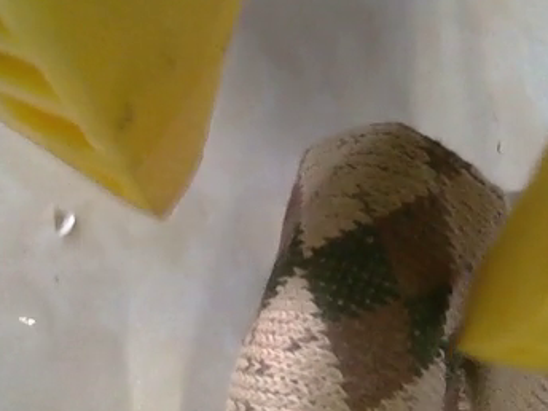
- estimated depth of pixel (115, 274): 11.1 centimetres
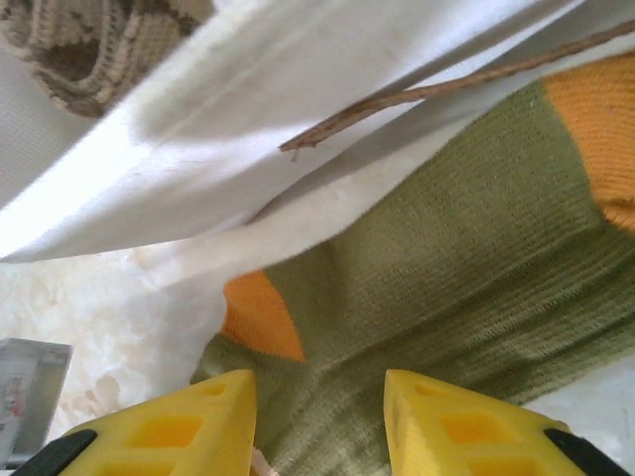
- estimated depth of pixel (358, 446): 14.9 centimetres
